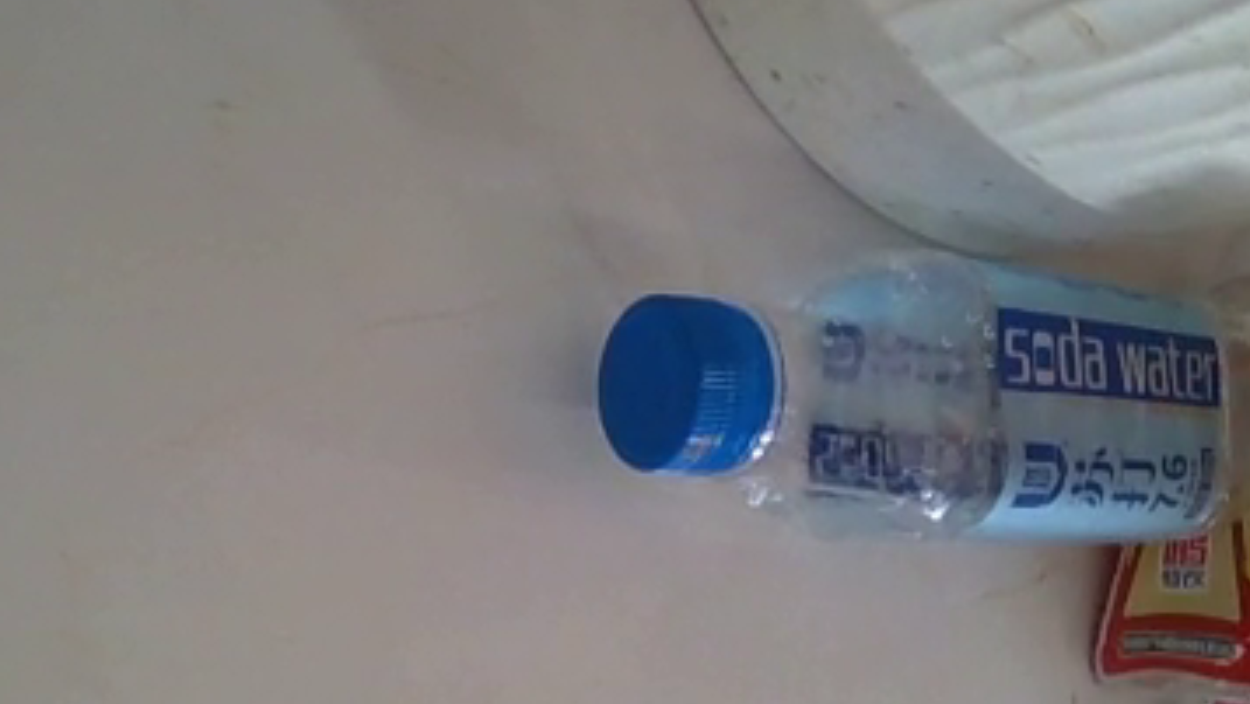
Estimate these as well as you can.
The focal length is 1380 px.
Query: Which is narrower in reality: the bottle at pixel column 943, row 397 or the blue cap at pixel column 684, row 380?
Result: The blue cap
Query: Keeping the camera still, which direction would the bottle have to move to be centred left-to-right in the image? Answer left or right.
Result: Left
Query: I need the blue cap at pixel column 684, row 380 at the bottle. Do I move it left or right in the picture?
Result: Right
